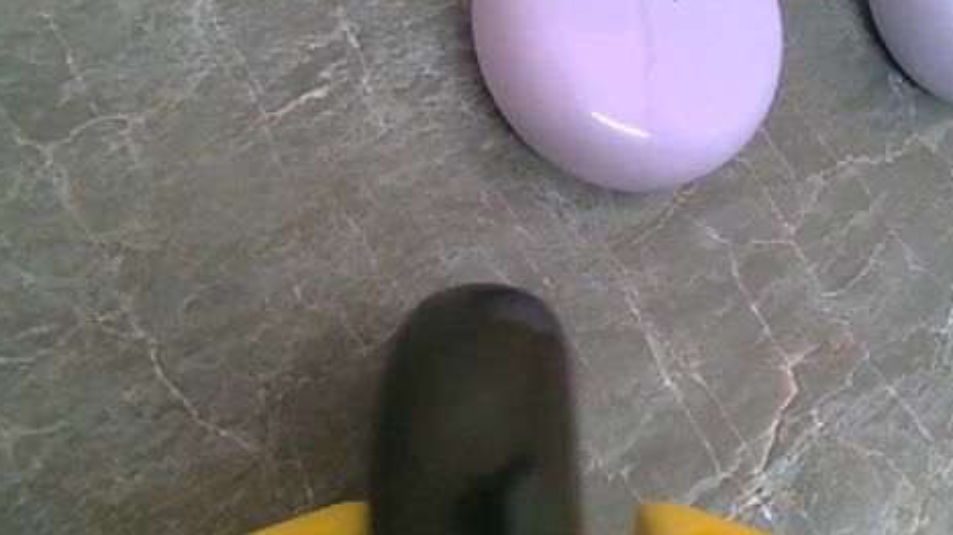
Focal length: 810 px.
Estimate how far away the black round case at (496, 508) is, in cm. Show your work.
Actual size ≈ 1.9 cm
Opposite edges: (368, 508), (580, 508)
Size in pixels = 580 - 368 = 212 px
Distance = focal length × actual size / size in pixels = 810 × 1.9 / 212 = 7.3 cm
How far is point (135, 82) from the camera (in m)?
0.103
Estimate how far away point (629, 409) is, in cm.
12.5
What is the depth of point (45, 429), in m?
0.094
